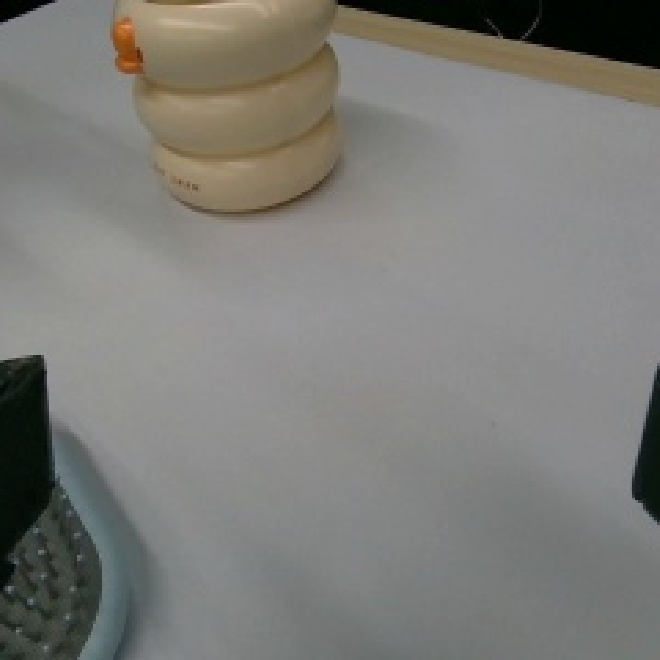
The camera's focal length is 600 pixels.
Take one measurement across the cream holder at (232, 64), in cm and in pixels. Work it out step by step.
Physical size: about 9.1 cm
Edge pixels: (136, 105), (331, 105)
Size in pixels = 331 - 136 = 195 px
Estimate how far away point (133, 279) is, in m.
0.281
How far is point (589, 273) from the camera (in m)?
0.248
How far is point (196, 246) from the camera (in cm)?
29.3
